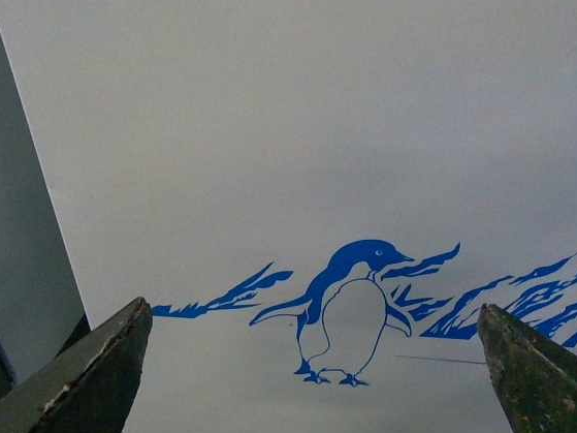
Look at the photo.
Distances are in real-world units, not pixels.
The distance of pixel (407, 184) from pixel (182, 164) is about 0.125 meters.
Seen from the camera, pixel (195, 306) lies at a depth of 0.275 meters.
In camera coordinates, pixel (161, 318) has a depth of 0.282 meters.
